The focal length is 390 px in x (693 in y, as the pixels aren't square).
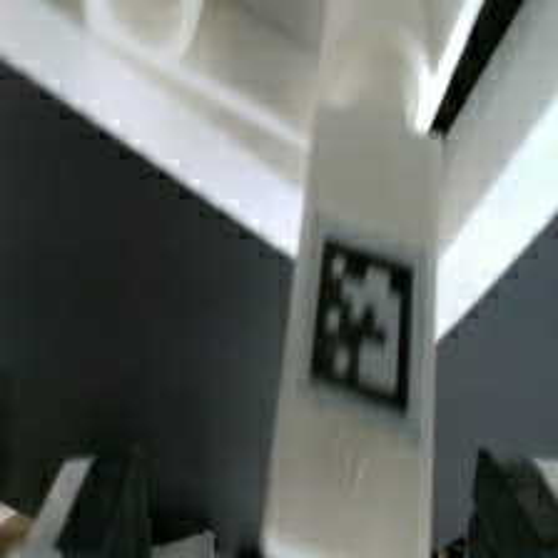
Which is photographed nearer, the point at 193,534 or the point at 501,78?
the point at 501,78

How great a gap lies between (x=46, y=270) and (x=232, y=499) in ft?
0.630

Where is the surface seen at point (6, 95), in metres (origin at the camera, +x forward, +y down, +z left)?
(0.176, -0.045, 0.124)

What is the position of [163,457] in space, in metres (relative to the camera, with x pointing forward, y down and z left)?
(0.335, 0.087, 0.102)

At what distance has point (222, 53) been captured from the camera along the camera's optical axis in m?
0.124

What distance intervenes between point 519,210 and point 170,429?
0.259m

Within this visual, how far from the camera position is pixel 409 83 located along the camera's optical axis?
103mm

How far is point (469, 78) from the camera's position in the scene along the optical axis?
137 mm

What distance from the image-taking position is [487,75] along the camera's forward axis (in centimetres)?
13.3

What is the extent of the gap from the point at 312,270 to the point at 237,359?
0.551 ft

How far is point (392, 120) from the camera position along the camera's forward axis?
0.095 metres

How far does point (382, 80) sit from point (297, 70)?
0.037 m

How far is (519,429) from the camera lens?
23.2cm

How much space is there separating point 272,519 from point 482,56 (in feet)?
0.368

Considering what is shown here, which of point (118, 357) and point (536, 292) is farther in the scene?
point (118, 357)

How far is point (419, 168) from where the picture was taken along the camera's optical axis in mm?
90

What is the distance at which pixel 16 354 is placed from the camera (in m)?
0.292

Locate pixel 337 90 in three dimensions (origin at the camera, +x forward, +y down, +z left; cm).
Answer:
(10.6, -2.8, -1.5)

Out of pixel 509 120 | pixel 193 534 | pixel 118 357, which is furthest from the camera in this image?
pixel 193 534

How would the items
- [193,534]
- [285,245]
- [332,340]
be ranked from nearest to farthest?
[332,340] < [285,245] < [193,534]

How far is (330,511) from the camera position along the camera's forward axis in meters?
0.075

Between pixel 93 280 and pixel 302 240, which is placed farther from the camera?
pixel 93 280
